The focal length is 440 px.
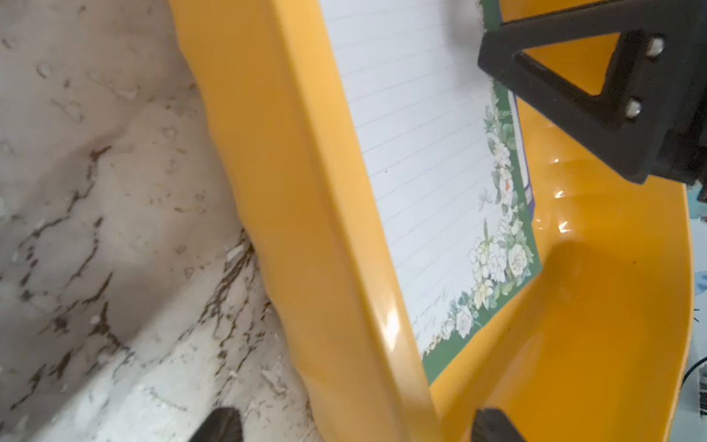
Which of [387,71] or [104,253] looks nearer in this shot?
[104,253]

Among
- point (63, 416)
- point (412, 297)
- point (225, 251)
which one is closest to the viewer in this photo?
point (63, 416)

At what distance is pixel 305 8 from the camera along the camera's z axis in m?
0.062

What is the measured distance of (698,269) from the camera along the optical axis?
0.564 meters

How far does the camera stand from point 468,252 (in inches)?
8.31

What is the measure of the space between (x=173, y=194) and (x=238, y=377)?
0.055 m

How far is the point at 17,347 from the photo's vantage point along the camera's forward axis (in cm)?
10.0

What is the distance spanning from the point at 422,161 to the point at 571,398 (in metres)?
0.139

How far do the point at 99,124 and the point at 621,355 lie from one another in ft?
0.851

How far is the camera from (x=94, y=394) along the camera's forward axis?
0.111m

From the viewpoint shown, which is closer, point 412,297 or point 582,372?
point 412,297

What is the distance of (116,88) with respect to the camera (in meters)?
0.110

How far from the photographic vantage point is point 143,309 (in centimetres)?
11.8

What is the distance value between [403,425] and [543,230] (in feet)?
0.725

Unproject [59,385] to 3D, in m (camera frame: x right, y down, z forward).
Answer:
(-0.067, 0.035, 0.106)

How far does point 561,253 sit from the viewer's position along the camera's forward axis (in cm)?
28.4

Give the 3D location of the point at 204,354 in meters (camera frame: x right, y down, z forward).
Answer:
(-0.042, 0.035, 0.130)

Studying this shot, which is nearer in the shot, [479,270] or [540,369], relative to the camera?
[479,270]

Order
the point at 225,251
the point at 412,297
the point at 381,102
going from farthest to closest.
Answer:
the point at 412,297 → the point at 381,102 → the point at 225,251

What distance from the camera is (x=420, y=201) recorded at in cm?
18.1

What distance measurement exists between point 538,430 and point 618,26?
0.168 meters

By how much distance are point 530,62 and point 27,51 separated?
159mm

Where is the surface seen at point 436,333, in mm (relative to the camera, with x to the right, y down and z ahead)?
(35, 44, 197)
